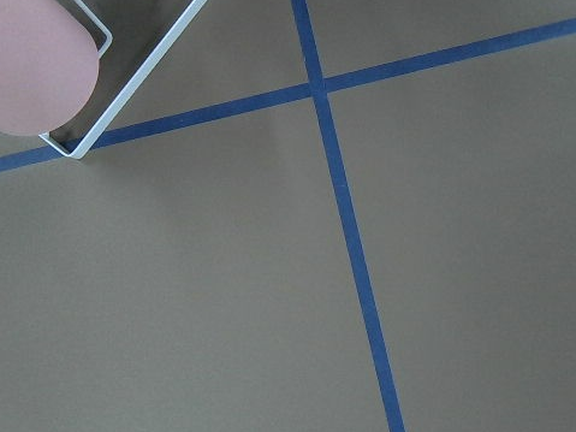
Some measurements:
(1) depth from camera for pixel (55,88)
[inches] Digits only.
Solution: 11.9
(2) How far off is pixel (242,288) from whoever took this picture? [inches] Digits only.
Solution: 14.9
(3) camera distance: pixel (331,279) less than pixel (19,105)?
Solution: No
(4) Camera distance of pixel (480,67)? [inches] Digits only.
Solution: 14.5
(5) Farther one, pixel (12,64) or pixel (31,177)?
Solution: pixel (31,177)
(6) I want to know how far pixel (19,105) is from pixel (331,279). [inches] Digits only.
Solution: 8.3
